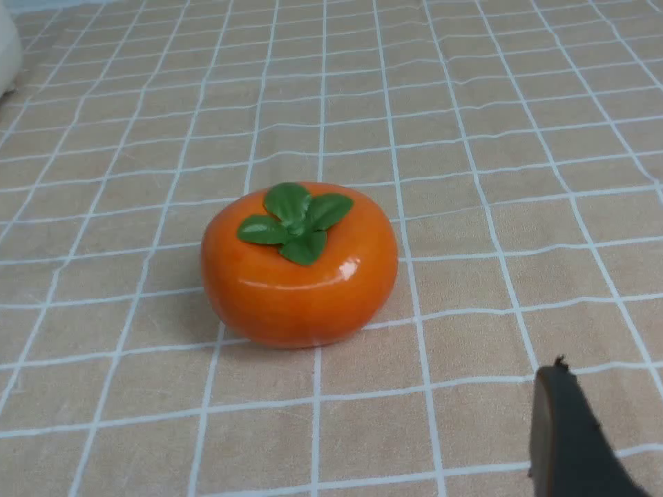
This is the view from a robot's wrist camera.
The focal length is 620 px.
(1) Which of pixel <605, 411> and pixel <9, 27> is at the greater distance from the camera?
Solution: pixel <9, 27>
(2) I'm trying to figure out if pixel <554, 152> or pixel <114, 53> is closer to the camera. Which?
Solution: pixel <554, 152>
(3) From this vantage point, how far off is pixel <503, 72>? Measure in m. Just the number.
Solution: 0.489
